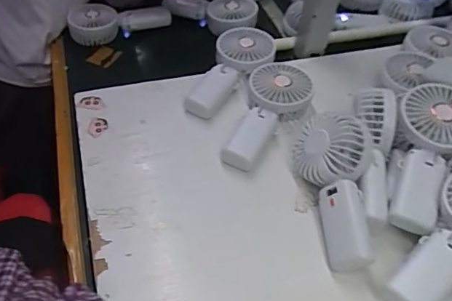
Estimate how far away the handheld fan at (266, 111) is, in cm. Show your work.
Edges: (287, 64), (247, 171)
Actual size ~ 15.2 cm
Apparent size = sqrt((287 - 247)**2 + (171 - 64)**2) = 114 px
Focal length ~ 450 px
Depth = focal length * actual size / apparent size = 450 * 15.2 / 114 = 60.0 cm
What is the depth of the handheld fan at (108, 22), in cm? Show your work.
Edges: (68, 29), (169, 11)
Actual size ~ 18.3 cm
Apparent size = sqrt((169 - 68)**2 + (29 - 11)**2) = 103 px
Depth = focal length * actual size / apparent size = 450 * 18.3 / 103 = 80.0 cm
